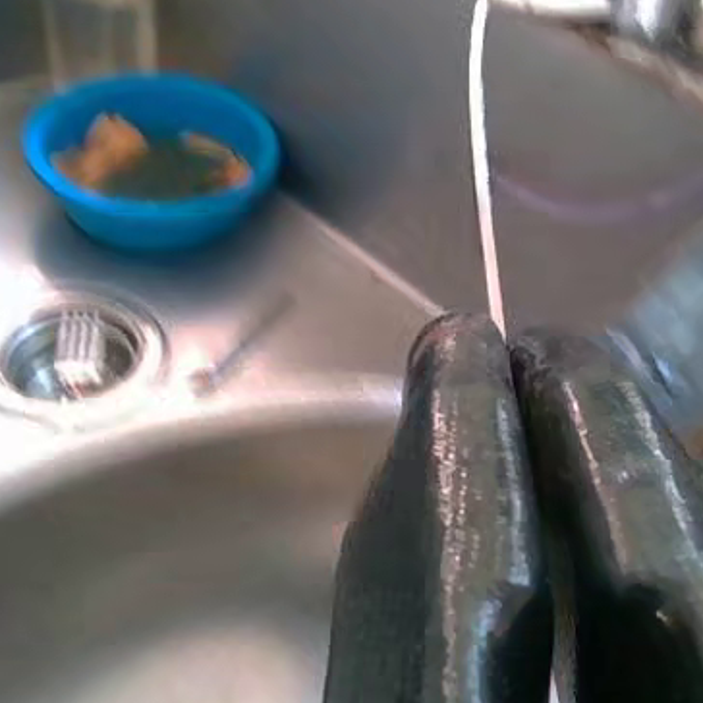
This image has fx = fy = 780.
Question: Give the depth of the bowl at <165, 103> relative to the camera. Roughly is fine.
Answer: 59 cm

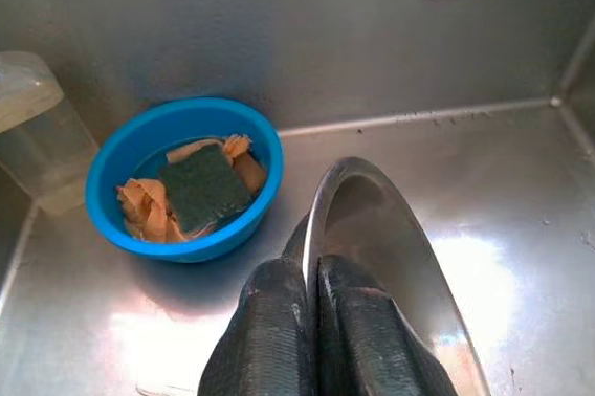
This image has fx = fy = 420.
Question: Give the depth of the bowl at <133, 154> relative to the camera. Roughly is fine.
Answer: 38 cm

